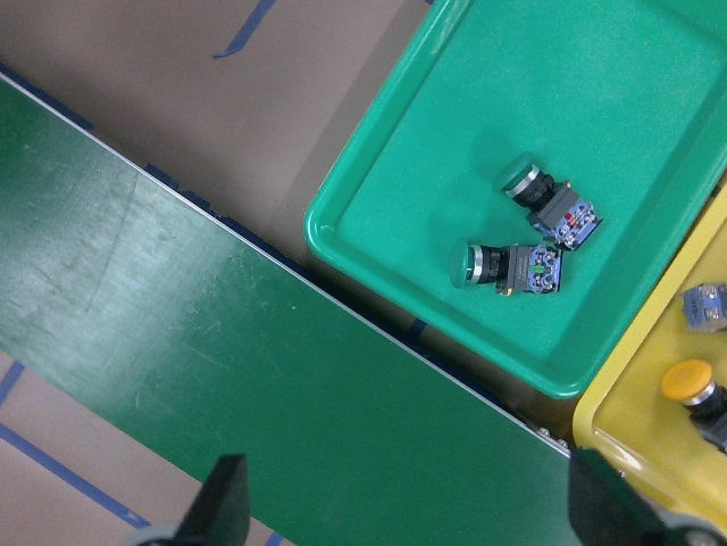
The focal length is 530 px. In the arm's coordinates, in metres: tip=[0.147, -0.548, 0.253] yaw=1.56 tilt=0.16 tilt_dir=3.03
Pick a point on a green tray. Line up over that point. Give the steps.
Green tray: at (607, 90)
Spot straight below the gripper: (380, 374)
Error right in the picture ≈ 0.185 m
Error up in the picture ≈ 0.211 m
Picture right, in the arm's axes = (cos(yaw), sin(yaw)) = (cos(1.56), sin(1.56)) = (0.011, 1.000)
Picture up, in the arm's axes = (-sin(yaw), cos(yaw)) = (-1.000, 0.011)
Move = error right * picture right + error up * picture up = 0.185 * (0.011, 1.000) + 0.211 * (-1.000, 0.011) = (-0.209, 0.187) m
Target = tip + move = (0.147, -0.548) + (-0.209, 0.187) = (-0.062, -0.361) m
Length of the move = sqrt((-0.209)^2 + 0.187^2) = 0.280 m
Lined up to begin with (within 0.02 m)? 0.280 >= 0.02, so no
